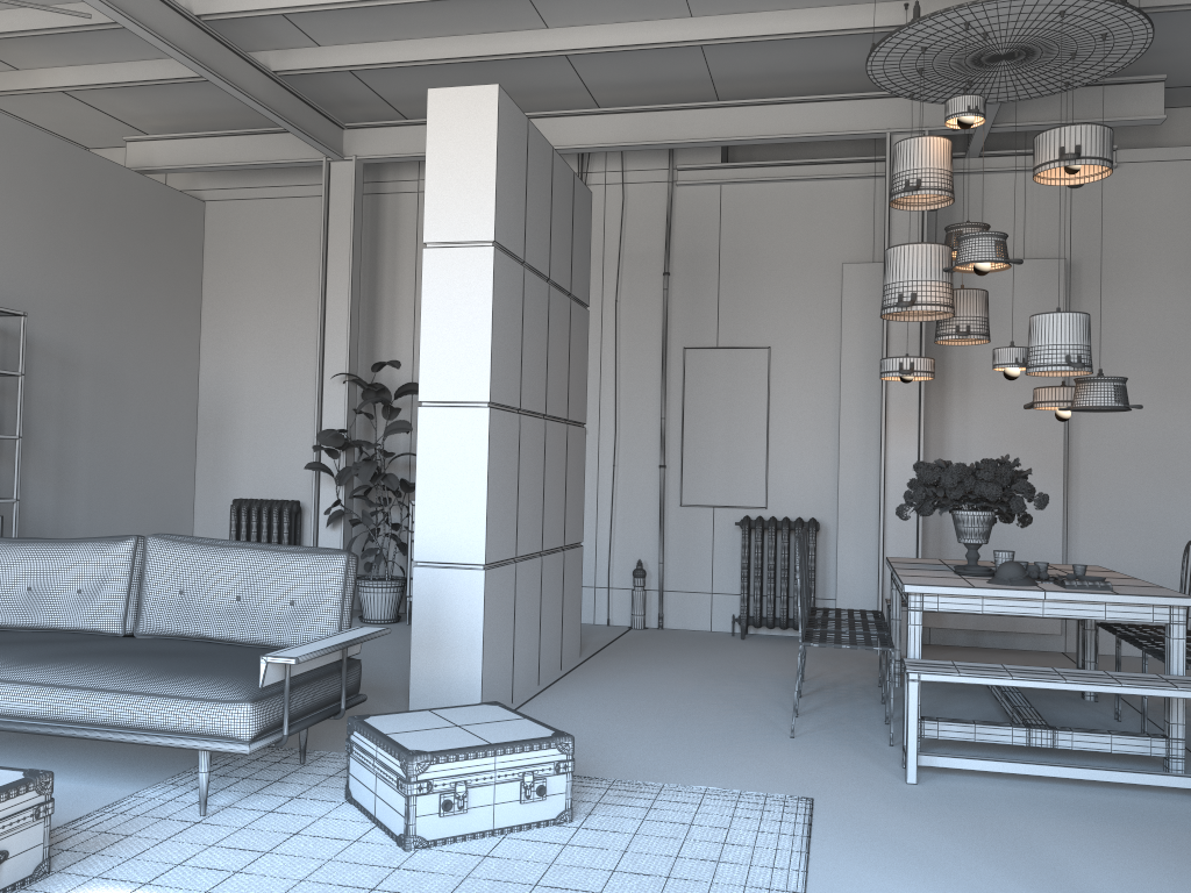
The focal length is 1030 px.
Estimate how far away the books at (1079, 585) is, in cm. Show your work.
Endpoints: (1053, 582), (1112, 585)
Real span ≈ 27.8 cm
Span in the image = √((1112 − 1053)² + (585 − 582)²) = 59 px
Depth = focal length × real span / span in the image = 1030 × 27.8 / 59 = 485.3 cm
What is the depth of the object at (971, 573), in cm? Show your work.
Endpoints: (955, 572), (994, 572)
Real span ≈ 20.2 cm
Span in the image = 994 − 955 = 39 px
Depth = focal length × real span / span in the image = 1030 × 20.2 / 39 = 533.5 cm
